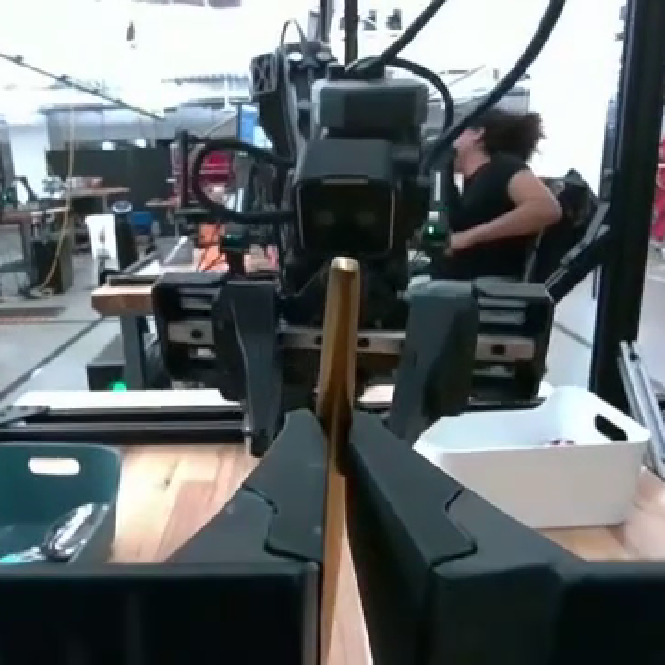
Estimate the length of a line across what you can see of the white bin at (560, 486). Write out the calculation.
Actual size ≈ 16.0 cm
Edges: (487, 412), (631, 506)
Apparent size = √((631 − 487)² + (506 − 412)²) = 172 px
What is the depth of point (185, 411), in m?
0.765
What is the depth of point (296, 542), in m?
0.061
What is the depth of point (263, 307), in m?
0.264
